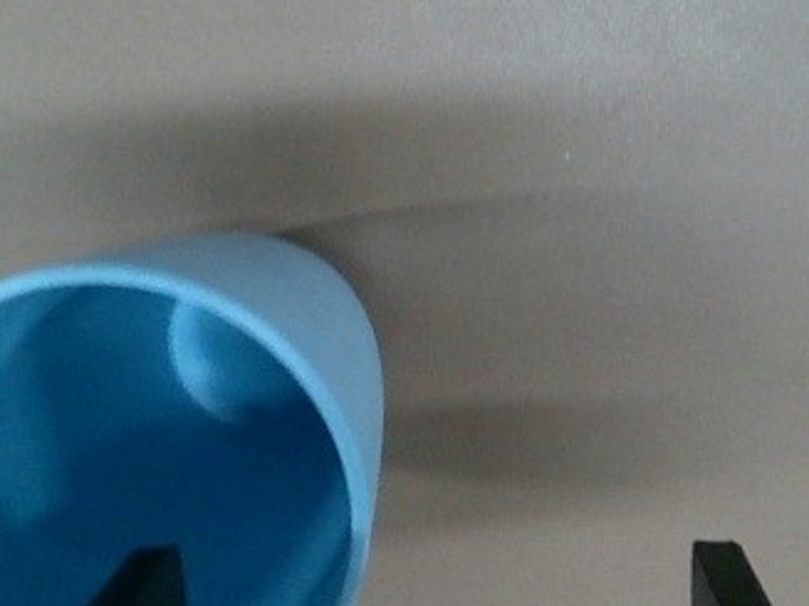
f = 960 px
1. gripper to the cup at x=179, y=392: go left or go right?
Left.
2. Using the camera on my hand, how far up or down is the cup from where I point? No need to be exact.
Up: 1 centimeter.
